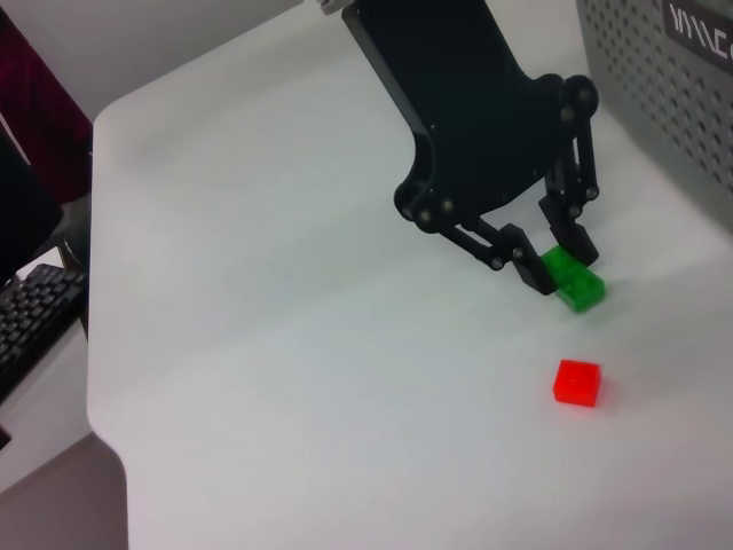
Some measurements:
For the tiny red block near (578, 378) to get to the keyboard near (39, 308), it must be dragged across the image to the left.
The horizontal direction the keyboard near (39, 308) must move in the image to reach the green block near (581, 289) is right.
Considering only the image's vertical axis, the way the tiny red block near (578, 378) lies from the green block near (581, 289) is down.
The depth of the green block near (581, 289) relative to the keyboard near (39, 308), from the camera's perspective: closer.
Pushing the tiny red block near (578, 378) to the keyboard near (39, 308) moves it, in depth from the camera, farther
